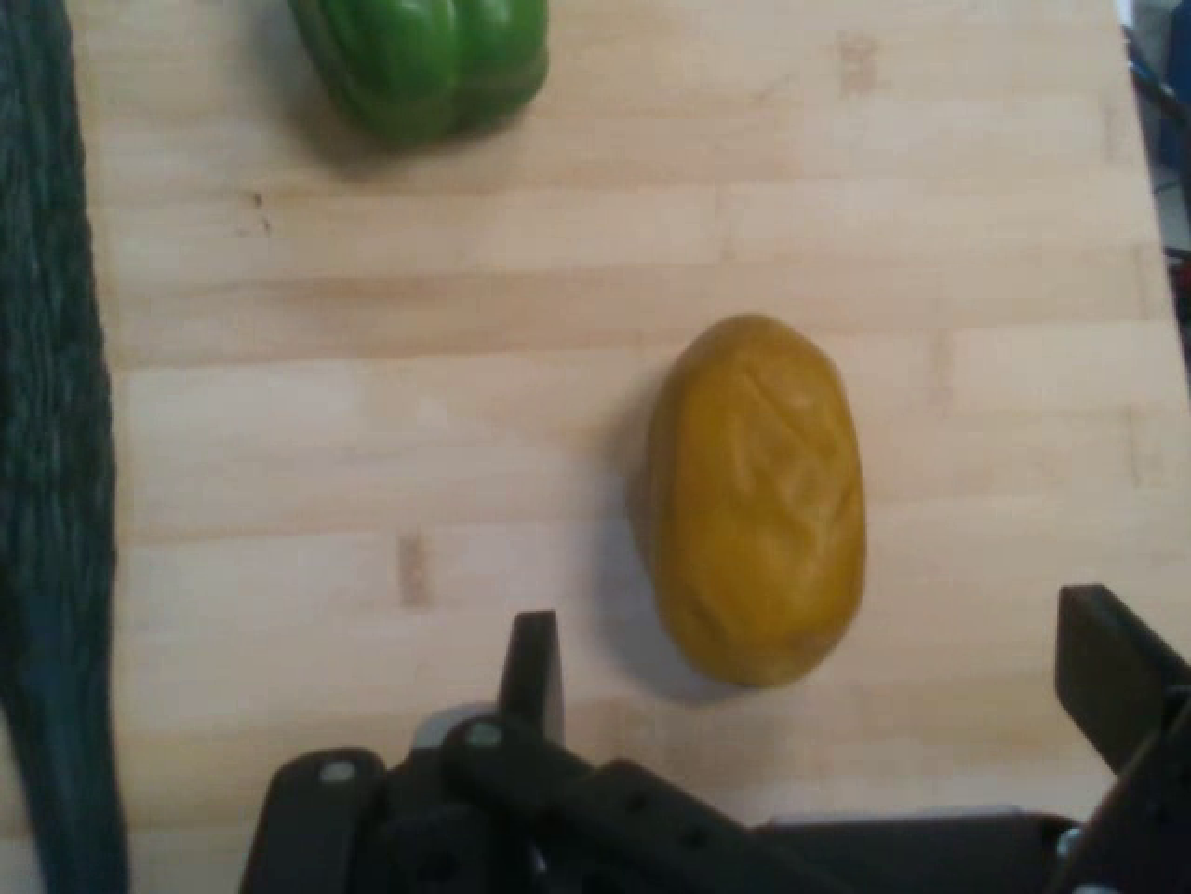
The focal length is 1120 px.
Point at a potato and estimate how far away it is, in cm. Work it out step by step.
Pixel: (760, 494)
Endpoints: (753, 315), (753, 686)
Span in the image = 686 − 315 = 371 px
Actual span ≈ 9.1 cm
Depth = focal length × actual span / span in the image = 1120 × 9.1 / 371 = 27.5 cm
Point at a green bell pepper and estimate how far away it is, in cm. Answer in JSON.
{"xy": [423, 60], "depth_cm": 28.3}
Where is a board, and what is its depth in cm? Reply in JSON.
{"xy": [373, 373], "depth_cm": 31.3}
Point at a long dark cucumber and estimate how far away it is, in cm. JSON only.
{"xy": [49, 466], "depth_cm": 28.5}
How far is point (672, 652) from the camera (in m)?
0.304
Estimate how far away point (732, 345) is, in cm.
27.5
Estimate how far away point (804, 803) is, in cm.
29.9
